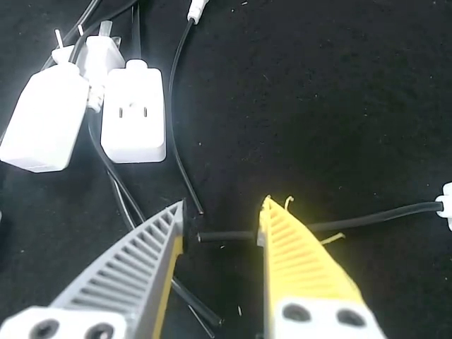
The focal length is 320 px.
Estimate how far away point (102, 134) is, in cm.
15.9
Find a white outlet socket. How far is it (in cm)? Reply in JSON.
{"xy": [135, 109], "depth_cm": 16.4}
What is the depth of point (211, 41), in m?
0.22
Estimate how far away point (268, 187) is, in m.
0.18
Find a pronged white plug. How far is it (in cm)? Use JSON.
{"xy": [44, 120], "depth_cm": 15.3}
